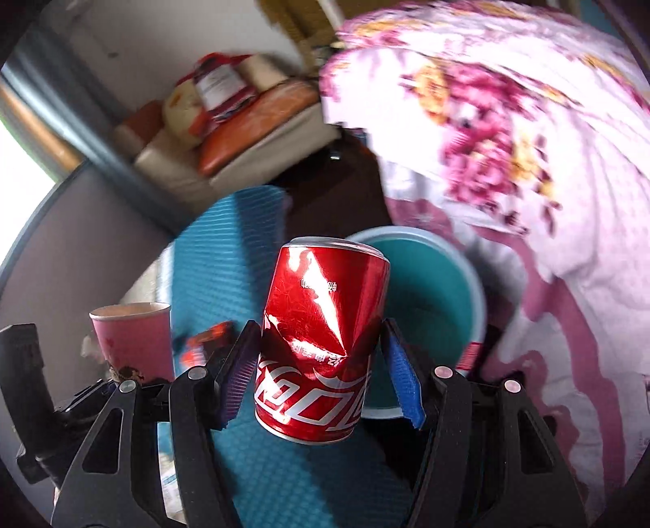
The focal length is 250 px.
d_depth(pixel (240,265), pixel (279,291)): 22.6 centimetres
camera depth of pixel (262,438): 19.7 centimetres
pixel (165,74) camera distance: 100.7 centimetres
pixel (224,204) depth estimate: 46.3 centimetres
pixel (262,438) ↔ pixel (279,291) distance: 18.6 centimetres
